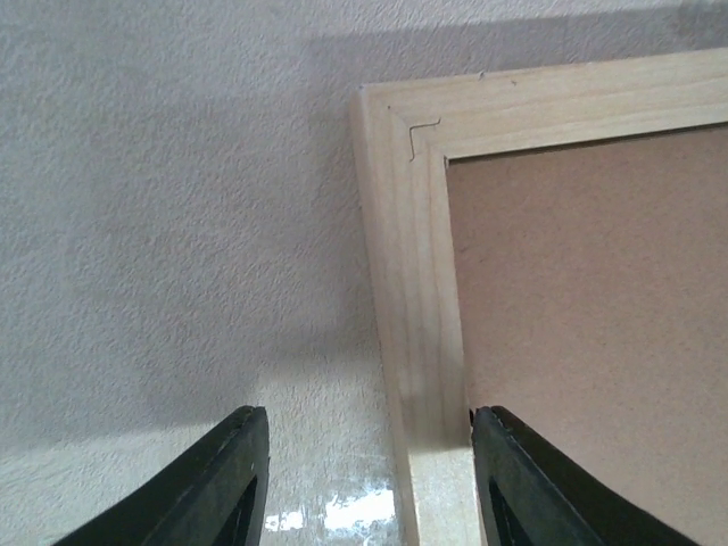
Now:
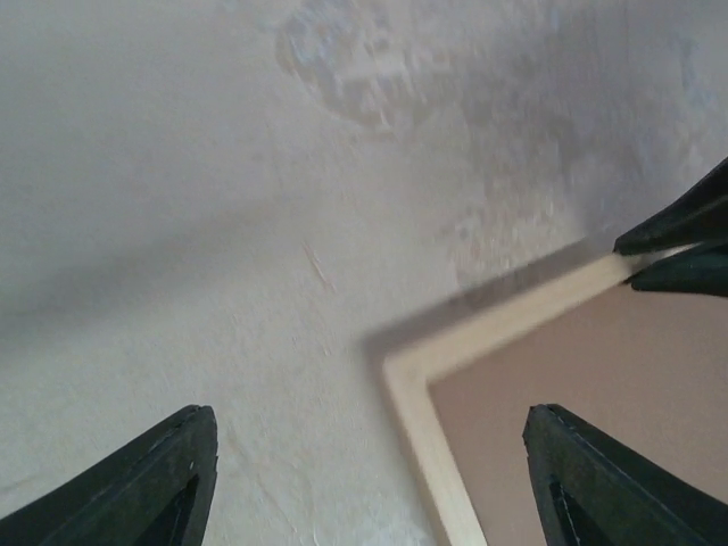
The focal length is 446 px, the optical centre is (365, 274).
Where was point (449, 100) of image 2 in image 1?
out of view
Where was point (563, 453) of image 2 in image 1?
on the gripper
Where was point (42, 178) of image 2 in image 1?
[158, 58]
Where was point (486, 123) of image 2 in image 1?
out of view
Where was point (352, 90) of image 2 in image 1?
out of view
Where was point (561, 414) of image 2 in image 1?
on the gripper
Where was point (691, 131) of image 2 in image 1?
out of view
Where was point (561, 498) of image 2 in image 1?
on the gripper
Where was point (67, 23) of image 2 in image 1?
out of view
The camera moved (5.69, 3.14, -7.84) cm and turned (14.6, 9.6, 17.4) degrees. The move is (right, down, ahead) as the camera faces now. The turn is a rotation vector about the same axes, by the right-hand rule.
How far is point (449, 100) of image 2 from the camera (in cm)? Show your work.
In image 1: out of view, so can't triangulate
Estimated depth ≈ 23.3 cm
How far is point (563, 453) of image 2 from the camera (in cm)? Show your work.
In image 1: it moves with the camera, so can't triangulate
Estimated depth ≈ 7.7 cm
